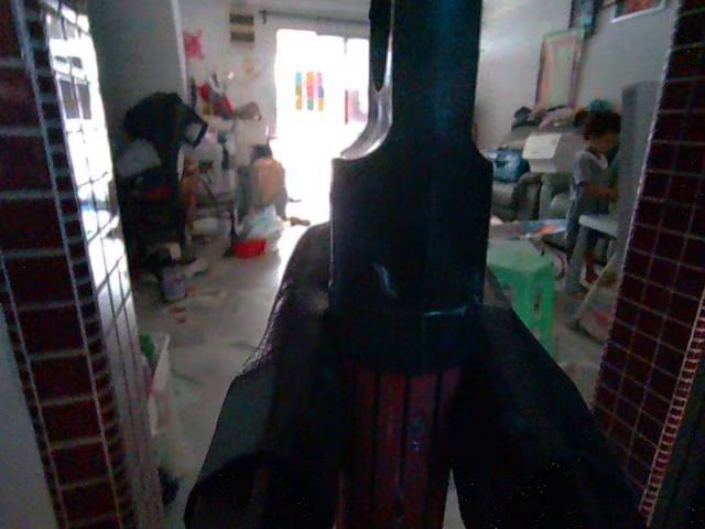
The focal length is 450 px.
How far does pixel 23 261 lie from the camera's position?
0.36 meters

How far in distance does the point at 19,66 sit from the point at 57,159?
0.217 feet

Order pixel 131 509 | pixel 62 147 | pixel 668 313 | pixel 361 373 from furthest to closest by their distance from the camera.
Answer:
1. pixel 668 313
2. pixel 131 509
3. pixel 62 147
4. pixel 361 373

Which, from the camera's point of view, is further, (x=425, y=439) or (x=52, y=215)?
(x=52, y=215)

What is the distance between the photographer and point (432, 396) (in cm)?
6.8

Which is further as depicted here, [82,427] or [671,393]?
[671,393]

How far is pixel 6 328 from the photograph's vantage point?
37.1 cm

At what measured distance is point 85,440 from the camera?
416 mm

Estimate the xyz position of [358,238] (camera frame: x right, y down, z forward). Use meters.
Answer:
(0.000, -0.004, 0.063)

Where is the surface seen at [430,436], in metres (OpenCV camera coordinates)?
(0.012, 0.028, 0.071)

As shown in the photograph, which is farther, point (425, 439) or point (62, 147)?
point (62, 147)

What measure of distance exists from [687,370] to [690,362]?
0.68 inches

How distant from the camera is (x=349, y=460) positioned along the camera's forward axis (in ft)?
0.24

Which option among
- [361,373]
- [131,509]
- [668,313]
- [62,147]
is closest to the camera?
[361,373]

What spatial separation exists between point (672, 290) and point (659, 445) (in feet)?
0.96

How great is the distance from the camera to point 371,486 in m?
0.07

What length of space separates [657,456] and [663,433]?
0.166ft

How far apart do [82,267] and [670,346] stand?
89.0cm

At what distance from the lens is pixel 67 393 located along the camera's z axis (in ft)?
1.31

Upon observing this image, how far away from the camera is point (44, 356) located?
0.39m

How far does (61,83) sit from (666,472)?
1078 mm

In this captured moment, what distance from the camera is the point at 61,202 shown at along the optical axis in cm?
35.8

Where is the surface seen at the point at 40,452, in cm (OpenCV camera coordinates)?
(-29.0, 17.2, 40.9)
